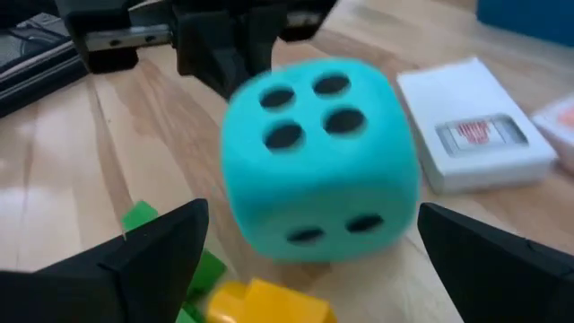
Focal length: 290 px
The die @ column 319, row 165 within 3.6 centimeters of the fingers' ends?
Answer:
Yes.
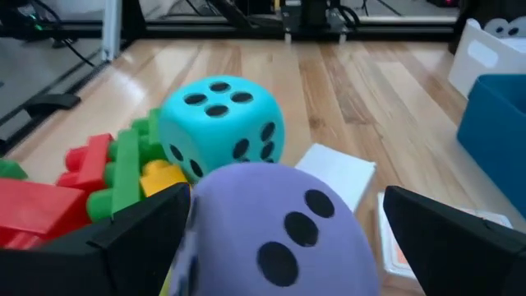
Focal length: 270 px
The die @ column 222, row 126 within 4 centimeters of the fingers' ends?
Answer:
No.
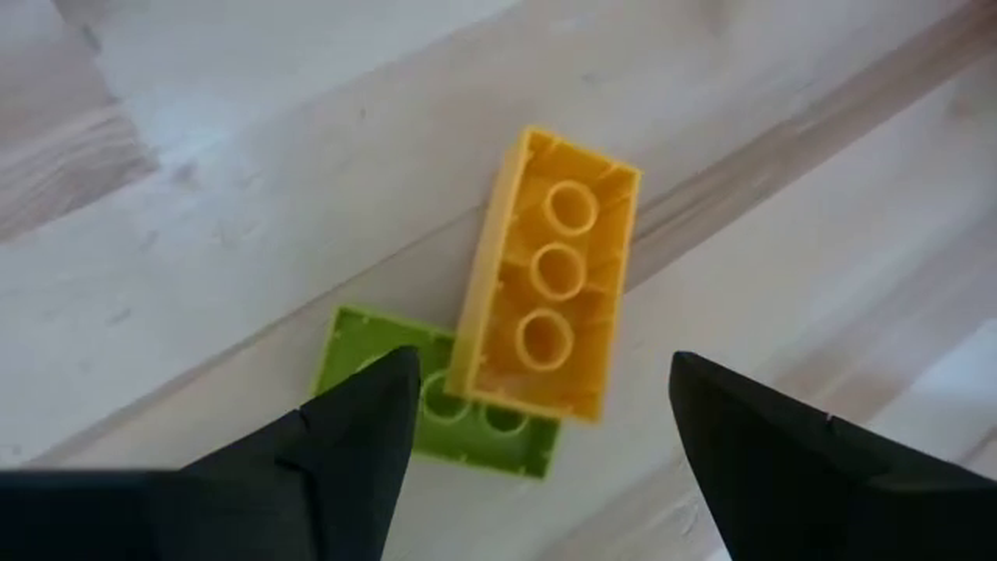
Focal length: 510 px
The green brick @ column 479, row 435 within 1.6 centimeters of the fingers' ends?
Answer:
No.
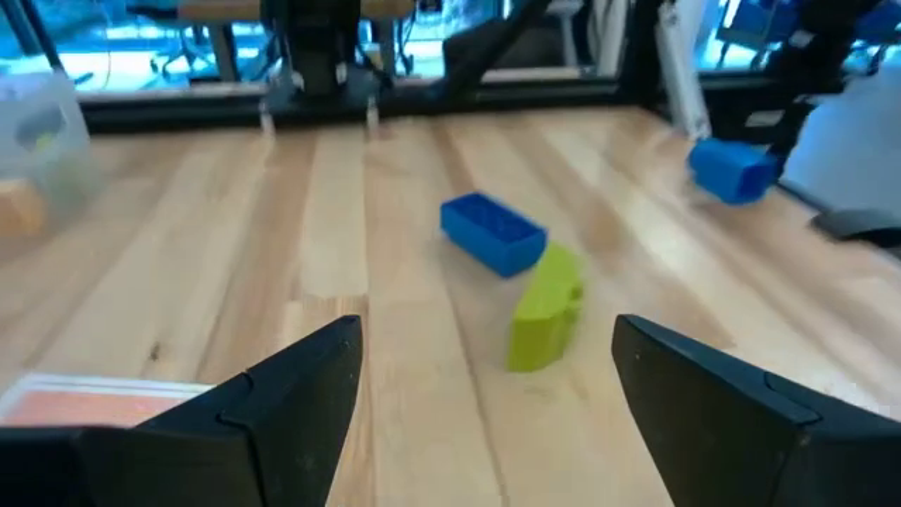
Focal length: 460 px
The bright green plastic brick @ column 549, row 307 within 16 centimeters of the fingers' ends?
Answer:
Yes.
